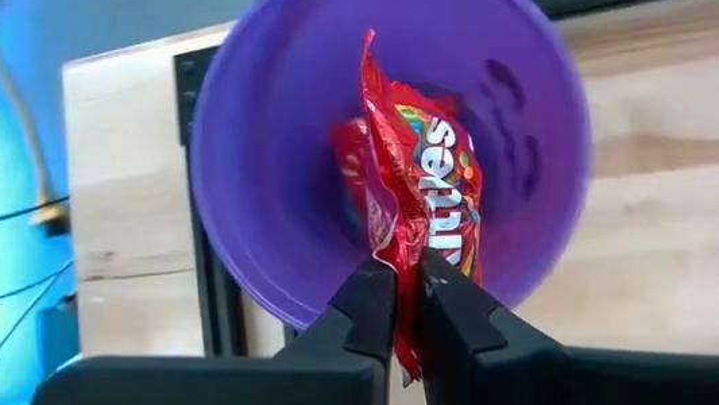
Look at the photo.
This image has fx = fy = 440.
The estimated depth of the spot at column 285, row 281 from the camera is 17 cm.
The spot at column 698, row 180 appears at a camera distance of 24 cm.
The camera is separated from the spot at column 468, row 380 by 6 cm.
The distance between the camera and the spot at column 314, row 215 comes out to 23 cm.
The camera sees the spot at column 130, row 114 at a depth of 32 cm.
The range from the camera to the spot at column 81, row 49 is 134 cm.
